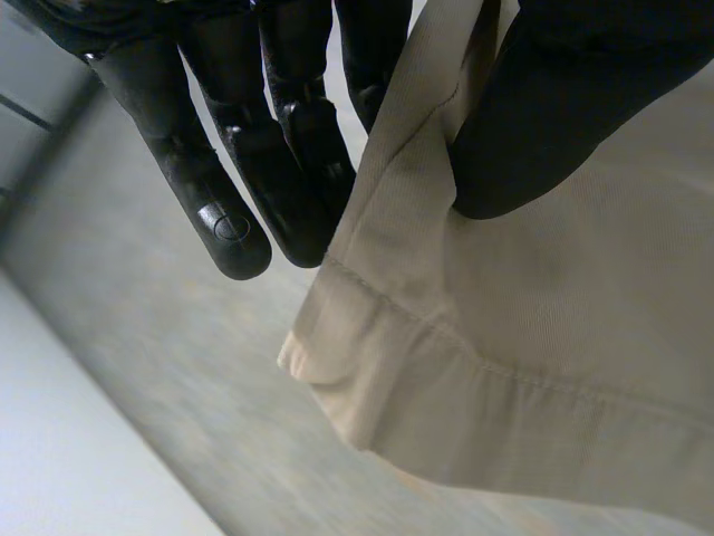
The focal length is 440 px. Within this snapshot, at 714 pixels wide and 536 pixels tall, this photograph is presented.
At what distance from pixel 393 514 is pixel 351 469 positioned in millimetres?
74

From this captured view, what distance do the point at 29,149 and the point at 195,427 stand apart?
83.69 inches

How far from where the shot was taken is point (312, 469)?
593 mm

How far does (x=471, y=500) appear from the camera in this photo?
51.4 cm

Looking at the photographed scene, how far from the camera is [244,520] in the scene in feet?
2.00

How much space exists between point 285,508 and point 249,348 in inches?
9.17

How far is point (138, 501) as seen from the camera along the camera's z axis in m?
0.66

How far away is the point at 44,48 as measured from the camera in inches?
79.94

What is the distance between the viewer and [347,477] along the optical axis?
57.3cm

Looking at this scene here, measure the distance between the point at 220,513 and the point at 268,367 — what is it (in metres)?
0.21

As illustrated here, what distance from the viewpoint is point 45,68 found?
2.06 metres

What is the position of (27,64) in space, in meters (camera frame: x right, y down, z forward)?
(-1.530, -0.961, 2.011)

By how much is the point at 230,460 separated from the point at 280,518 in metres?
0.11

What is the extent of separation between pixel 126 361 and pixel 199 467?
0.840ft

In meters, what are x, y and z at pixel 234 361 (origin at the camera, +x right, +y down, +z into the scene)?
(-0.194, 0.141, 0.688)

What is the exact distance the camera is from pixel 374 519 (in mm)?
546

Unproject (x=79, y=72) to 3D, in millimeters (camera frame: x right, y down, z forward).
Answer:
(-1378, -990, 2149)

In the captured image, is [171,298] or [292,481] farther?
[171,298]

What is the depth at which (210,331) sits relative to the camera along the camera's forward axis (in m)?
0.72

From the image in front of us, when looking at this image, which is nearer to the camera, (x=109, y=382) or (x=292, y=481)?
(x=292, y=481)
